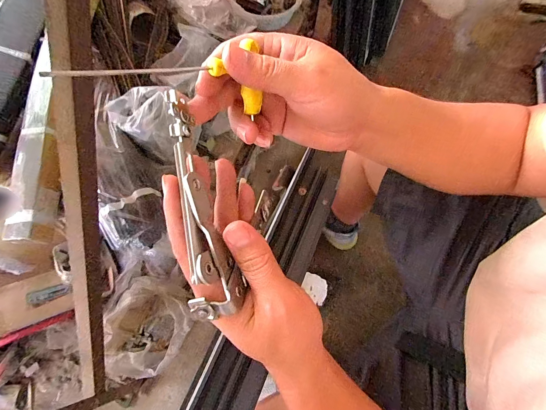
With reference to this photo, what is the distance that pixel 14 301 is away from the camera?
29.74 inches

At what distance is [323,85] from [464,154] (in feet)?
0.65

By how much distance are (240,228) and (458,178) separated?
27.9 cm

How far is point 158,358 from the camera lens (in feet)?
2.47

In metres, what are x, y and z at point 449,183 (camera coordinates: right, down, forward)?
(0.209, -0.026, 0.337)

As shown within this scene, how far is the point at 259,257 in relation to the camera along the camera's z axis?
0.19m

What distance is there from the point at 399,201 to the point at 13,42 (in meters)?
1.09

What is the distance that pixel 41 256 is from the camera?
849 mm

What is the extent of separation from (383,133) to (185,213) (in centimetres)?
18.9

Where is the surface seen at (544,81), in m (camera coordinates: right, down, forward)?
(1.149, -0.524, 1.207)

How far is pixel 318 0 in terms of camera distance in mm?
1289

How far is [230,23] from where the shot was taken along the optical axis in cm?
91.1

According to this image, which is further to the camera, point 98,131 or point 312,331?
point 98,131

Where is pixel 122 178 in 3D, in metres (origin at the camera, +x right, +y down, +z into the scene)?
(-0.324, -0.058, 0.616)

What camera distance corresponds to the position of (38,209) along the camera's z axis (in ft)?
2.22

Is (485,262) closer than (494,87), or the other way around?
(485,262)

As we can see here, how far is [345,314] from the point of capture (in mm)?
825

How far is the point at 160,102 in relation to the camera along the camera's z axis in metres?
0.69

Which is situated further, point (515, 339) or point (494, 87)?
point (494, 87)

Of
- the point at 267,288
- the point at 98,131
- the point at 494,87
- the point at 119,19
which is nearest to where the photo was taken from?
the point at 267,288

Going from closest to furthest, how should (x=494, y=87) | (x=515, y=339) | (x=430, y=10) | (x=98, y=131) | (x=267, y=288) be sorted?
(x=267, y=288) → (x=515, y=339) → (x=98, y=131) → (x=494, y=87) → (x=430, y=10)

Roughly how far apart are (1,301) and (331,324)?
34.78 inches

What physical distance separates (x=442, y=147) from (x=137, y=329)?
2.638 feet
